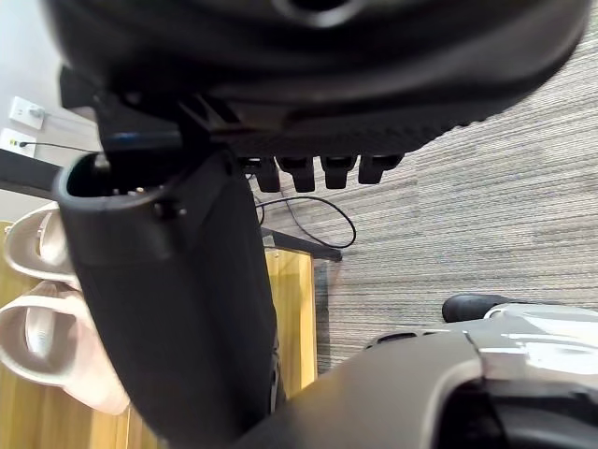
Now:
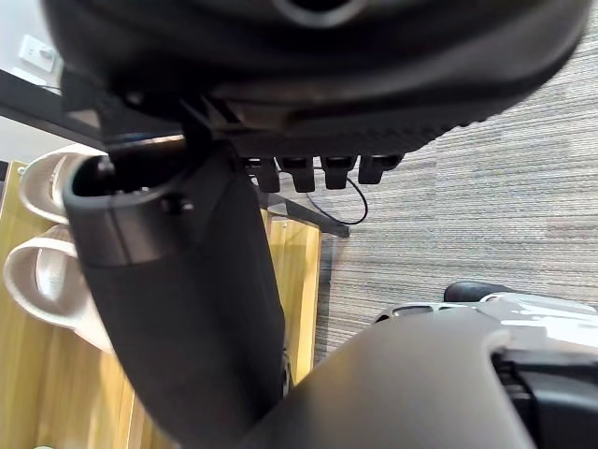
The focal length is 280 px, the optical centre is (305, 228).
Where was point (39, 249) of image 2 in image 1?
[27, 308]
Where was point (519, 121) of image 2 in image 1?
[490, 134]
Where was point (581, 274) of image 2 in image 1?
[574, 276]
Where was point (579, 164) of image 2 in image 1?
[555, 169]
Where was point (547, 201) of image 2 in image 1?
[529, 208]
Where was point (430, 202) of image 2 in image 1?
[416, 219]
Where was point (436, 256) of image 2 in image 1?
[429, 272]
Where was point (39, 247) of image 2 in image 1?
[27, 306]
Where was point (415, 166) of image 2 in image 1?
[397, 185]
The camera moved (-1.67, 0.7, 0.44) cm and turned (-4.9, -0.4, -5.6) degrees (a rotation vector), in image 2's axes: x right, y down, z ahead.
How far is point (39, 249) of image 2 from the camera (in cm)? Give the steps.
Match in image 1: (27, 308)
Lens distortion: small
Without the rotation = (27, 308) rotated by (4.9, 0.4, 5.6) degrees = (30, 256)
Disparity in x = 30 - 39 = -9 px, too small to triangulate
Depth by eye ~ 27.6 cm
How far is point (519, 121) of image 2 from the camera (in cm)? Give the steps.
Match in image 1: (490, 134)
Lens distortion: small
Without the rotation = (490, 134) rotated by (4.9, 0.4, 5.6) degrees = (508, 126)
Disparity in x = 508 - 519 = -11 px
Pixels from centre = 508 - 305 = 203 px
Depth = (focal length * move right - pixels from centre * move ahead) / disparity = (280 * (-1.67) - 203 * 0.44) / (-11) = (-467.6 - 89.32) / (-11) = -556.92 / (-11) = 50.6 cm
